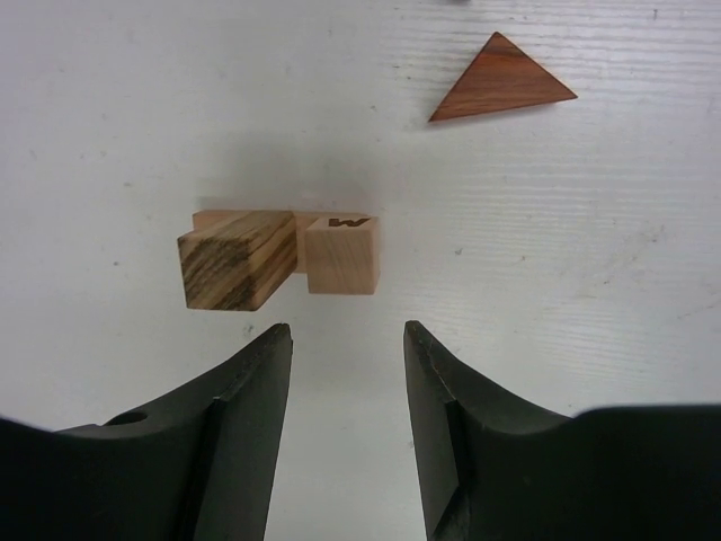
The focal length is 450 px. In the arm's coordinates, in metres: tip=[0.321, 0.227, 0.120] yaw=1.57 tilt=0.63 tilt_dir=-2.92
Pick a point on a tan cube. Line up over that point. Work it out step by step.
Tan cube: pixel (341, 245)
Spot straight below the gripper: (367, 290)
Offset right in the picture ≈ -0.011 m
Offset up in the picture ≈ 0.020 m
Picture right, in the arm's axes = (cos(yaw), sin(yaw)) = (cos(1.57), sin(1.57)) = (0.001, 1.000)
Picture up, in the arm's axes = (-sin(yaw), cos(yaw)) = (-1.000, 0.001)
Move = offset right × picture right + offset up × picture up = -0.011 × (0.001, 1.000) + 0.020 × (-1.000, 0.001) = (-0.020, -0.011) m
Target = tip + move = (0.321, 0.227) + (-0.020, -0.011) = (0.301, 0.216) m
Length of the move = √((-0.020)² + (-0.011)²) = 0.023 m
Lined up before the move (within 0.02 m)? 0.023 ≥ 0.02, so no
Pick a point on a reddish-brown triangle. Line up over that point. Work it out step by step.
Reddish-brown triangle: pixel (501, 81)
Spot straight below the gripper: (367, 290)
Offset right in the picture ≈ 0.052 m
Offset up in the picture ≈ 0.084 m
Picture right, in the arm's axes = (cos(yaw), sin(yaw)) = (cos(1.57), sin(1.57)) = (0.001, 1.000)
Picture up, in the arm's axes = (-sin(yaw), cos(yaw)) = (-1.000, 0.001)
Move = offset right × picture right + offset up × picture up = 0.052 × (0.001, 1.000) + 0.084 × (-1.000, 0.001) = (-0.084, 0.052) m
Target = tip + move = (0.321, 0.227) + (-0.084, 0.052) = (0.237, 0.279) m
Length of the move = √((-0.084)² + 0.052²) = 0.099 m
Lined up before the move (within 0.02 m)? 0.099 ≥ 0.02, so no
